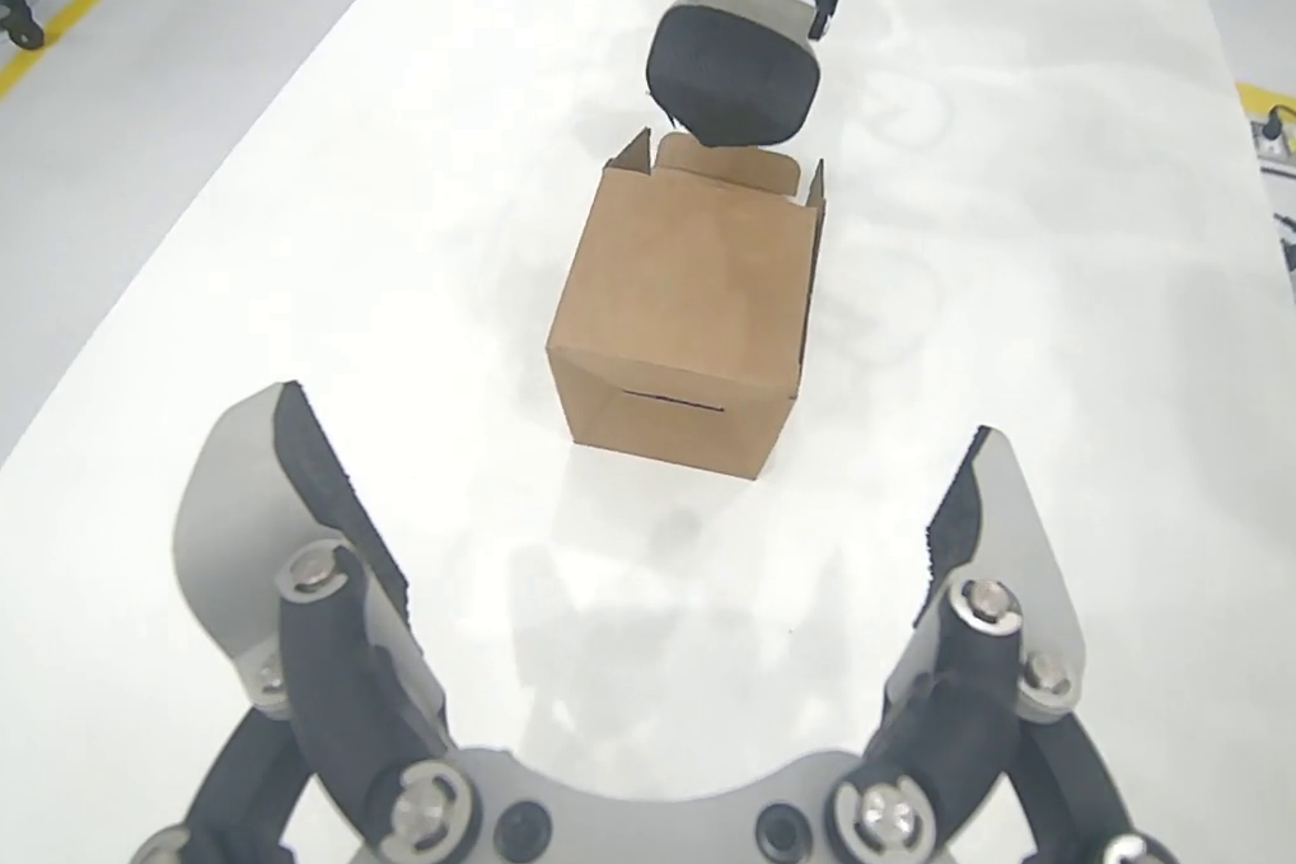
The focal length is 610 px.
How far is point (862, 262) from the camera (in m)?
0.31
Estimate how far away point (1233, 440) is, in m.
0.28
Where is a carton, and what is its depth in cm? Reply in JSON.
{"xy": [686, 294], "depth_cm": 20.2}
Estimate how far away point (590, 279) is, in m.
0.20
